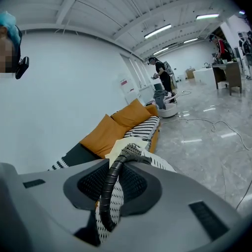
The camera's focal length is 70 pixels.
How do the surface at column 171, row 108 and the surface at column 98, row 143 compare, which is closer to the camera? Format: JSON Answer: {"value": "surface at column 98, row 143"}
I'd like the distance from the camera to the surface at column 90, row 99. Give it in m. Roughly is fine. Format: JSON Answer: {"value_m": 1.0}
From this vantage point, how far off is the surface at column 107, row 91 in m? Roughly is fine. Format: JSON Answer: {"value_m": 1.3}
